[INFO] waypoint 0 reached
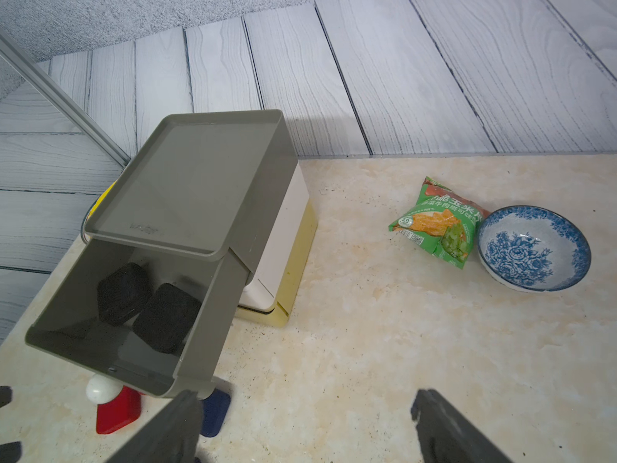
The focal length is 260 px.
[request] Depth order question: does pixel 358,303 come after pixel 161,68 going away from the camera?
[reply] no
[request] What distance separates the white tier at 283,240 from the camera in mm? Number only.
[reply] 359
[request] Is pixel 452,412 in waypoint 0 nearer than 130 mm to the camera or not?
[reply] yes
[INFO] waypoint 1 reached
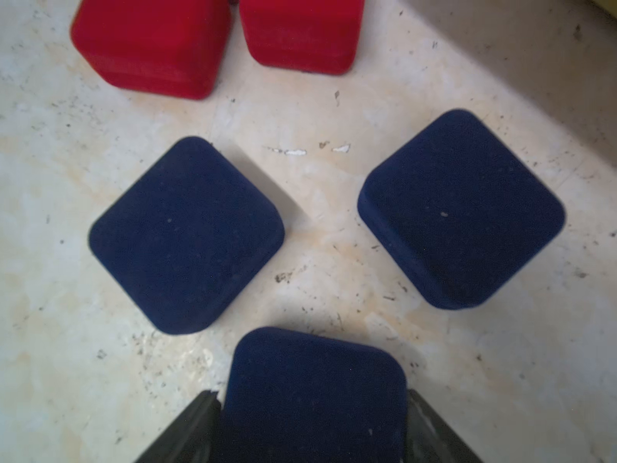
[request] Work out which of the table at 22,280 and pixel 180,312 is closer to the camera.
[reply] pixel 180,312
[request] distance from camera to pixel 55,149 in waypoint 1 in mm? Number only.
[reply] 128
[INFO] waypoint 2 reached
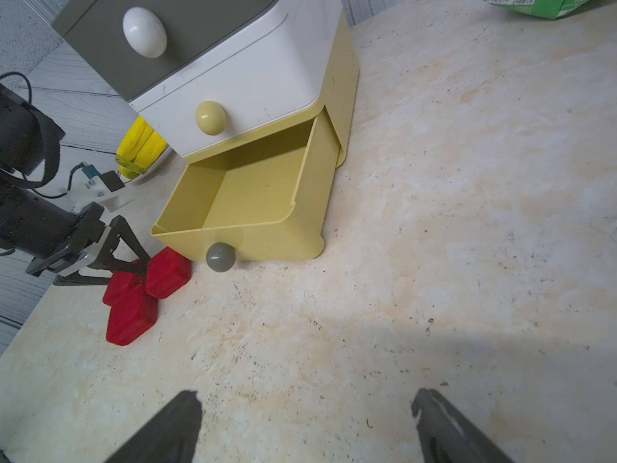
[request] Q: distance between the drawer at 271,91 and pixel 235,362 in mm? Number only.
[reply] 229
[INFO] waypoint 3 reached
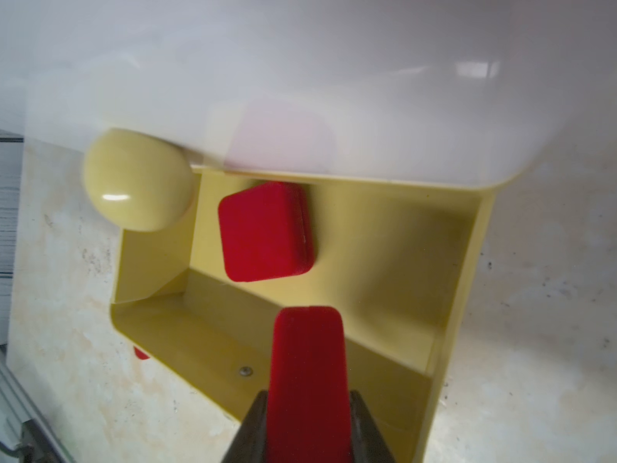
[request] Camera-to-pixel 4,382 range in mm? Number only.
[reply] 434
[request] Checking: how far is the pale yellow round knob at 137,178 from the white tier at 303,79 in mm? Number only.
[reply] 65
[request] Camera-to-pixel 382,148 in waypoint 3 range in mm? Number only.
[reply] 65
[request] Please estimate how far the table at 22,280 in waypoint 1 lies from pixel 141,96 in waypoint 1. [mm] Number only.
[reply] 96
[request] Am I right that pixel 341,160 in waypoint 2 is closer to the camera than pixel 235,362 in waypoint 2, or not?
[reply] no
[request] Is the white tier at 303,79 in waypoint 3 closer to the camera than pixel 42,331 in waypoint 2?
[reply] yes
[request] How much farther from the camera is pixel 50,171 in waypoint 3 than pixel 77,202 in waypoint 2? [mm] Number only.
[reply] 86
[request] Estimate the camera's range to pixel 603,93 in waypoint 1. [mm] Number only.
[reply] 125
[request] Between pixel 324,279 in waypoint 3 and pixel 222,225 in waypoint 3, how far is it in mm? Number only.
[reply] 74
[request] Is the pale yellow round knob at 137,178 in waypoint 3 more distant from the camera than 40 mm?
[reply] yes
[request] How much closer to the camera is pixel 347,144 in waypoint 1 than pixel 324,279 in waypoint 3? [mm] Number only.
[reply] 38
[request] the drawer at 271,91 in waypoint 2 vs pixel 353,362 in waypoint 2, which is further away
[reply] drawer at 271,91 in waypoint 2
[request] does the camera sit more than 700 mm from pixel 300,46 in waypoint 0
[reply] no
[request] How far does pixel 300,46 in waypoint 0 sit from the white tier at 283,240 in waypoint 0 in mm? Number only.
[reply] 319
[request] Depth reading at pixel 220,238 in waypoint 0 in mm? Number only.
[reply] 251
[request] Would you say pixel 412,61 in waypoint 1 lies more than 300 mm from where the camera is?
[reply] no
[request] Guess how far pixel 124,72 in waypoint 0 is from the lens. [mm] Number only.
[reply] 570
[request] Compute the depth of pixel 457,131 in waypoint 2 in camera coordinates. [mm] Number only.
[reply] 240
